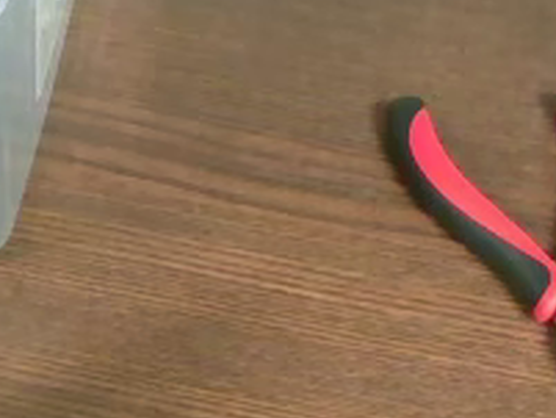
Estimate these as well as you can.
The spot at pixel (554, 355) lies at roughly 251 mm from the camera.
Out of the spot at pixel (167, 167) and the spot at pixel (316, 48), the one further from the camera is the spot at pixel (316, 48).
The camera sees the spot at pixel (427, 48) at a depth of 322 mm.
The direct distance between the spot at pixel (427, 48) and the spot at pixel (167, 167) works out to 108 mm.
